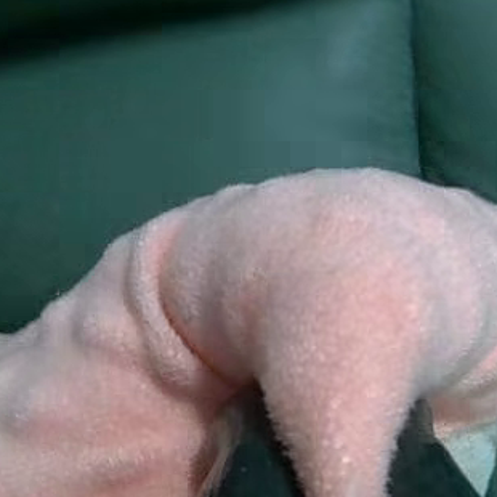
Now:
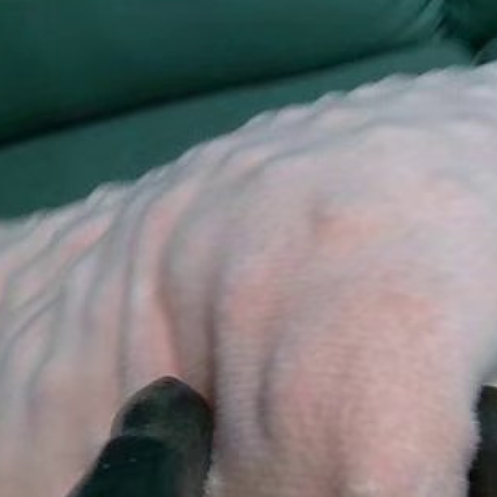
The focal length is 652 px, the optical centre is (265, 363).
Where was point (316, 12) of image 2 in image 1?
hidden
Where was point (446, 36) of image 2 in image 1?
hidden
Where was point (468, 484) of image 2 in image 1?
on the gripper
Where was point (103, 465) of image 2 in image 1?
on the gripper
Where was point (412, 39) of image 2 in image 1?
hidden
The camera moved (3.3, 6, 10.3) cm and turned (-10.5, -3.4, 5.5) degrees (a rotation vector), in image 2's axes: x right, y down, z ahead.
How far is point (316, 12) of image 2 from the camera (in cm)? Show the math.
Same point in image 1: hidden, so can't triangulate
Depth ≈ 43.3 cm
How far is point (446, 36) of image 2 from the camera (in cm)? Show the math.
Same point in image 1: hidden, so can't triangulate
Depth ≈ 44.5 cm
